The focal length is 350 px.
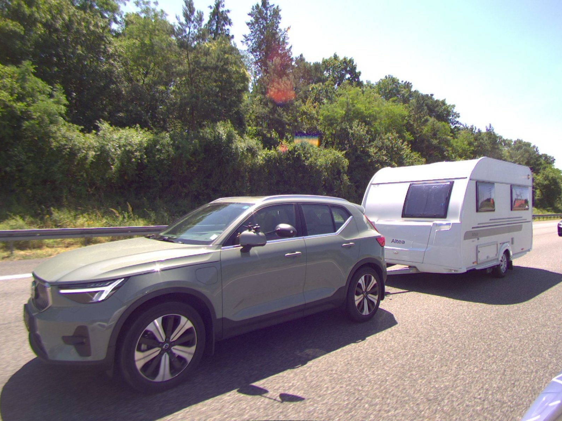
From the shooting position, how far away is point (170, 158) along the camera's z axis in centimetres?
1807

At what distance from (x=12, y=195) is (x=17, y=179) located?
979 millimetres

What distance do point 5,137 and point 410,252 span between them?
1591cm

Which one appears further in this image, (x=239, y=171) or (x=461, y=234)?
(x=239, y=171)

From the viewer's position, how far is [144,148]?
16.9 m

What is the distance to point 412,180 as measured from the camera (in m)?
7.52

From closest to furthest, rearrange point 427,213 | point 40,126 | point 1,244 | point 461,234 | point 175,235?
point 175,235 → point 461,234 → point 427,213 → point 1,244 → point 40,126

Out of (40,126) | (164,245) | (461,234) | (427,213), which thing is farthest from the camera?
(40,126)

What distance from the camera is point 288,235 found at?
3.66 m

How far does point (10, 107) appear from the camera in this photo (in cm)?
1395

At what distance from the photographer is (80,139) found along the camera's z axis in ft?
50.8

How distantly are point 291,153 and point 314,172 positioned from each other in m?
2.45

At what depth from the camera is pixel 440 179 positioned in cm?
701

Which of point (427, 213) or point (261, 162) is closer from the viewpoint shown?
point (427, 213)

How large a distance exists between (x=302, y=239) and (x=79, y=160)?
15286 millimetres

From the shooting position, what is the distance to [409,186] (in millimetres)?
7493

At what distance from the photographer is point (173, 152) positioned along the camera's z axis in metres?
17.8

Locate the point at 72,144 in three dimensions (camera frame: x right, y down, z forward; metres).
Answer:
(-9.02, -2.77, 15.12)

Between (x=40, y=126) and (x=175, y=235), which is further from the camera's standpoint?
(x=40, y=126)

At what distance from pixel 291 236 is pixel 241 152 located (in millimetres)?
16006

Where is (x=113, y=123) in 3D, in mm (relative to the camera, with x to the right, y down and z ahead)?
(-9366, -4705, 19575)

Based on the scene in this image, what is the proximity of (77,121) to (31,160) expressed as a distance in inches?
223

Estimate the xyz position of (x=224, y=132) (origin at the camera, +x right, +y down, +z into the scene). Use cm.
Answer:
(-311, -414, 1927)
